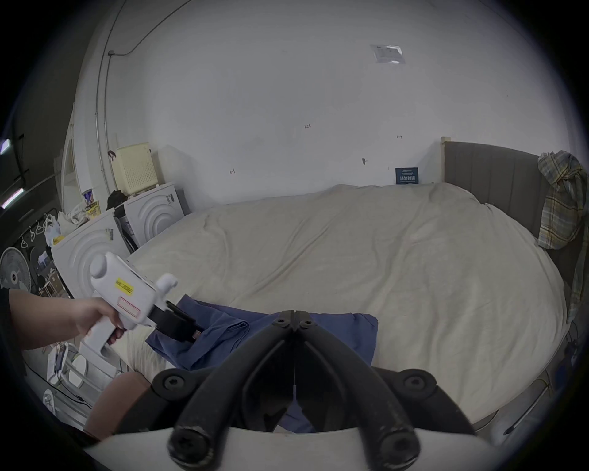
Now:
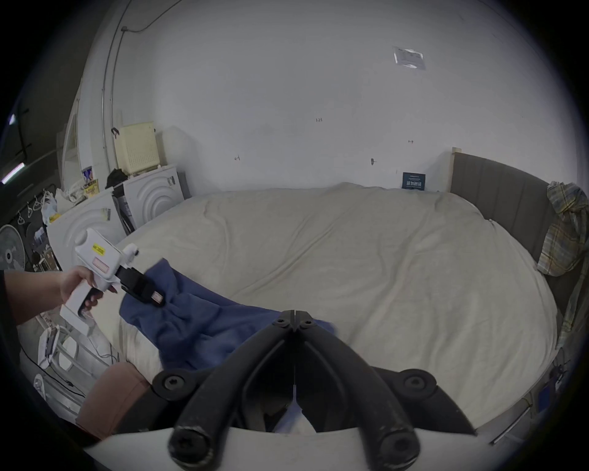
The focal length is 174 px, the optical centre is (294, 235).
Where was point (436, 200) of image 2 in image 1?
[431, 191]
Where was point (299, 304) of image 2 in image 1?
[298, 303]
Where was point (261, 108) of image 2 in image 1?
[251, 120]
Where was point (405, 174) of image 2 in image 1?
[397, 169]
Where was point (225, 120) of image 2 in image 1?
[217, 135]
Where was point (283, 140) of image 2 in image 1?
[275, 149]
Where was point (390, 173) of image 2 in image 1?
[382, 170]
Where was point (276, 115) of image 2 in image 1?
[265, 126]
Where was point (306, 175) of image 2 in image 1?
[300, 182]
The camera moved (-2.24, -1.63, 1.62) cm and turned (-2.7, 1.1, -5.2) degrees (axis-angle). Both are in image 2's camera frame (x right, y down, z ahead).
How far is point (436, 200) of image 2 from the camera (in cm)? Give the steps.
Match in image 1: (431, 191)
Lens distortion: too large to triangulate
Estimated depth ≈ 72.0 cm
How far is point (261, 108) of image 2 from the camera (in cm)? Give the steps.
Match in image 1: (251, 120)
Lens distortion: too large to triangulate
Estimated depth ≈ 99.3 cm
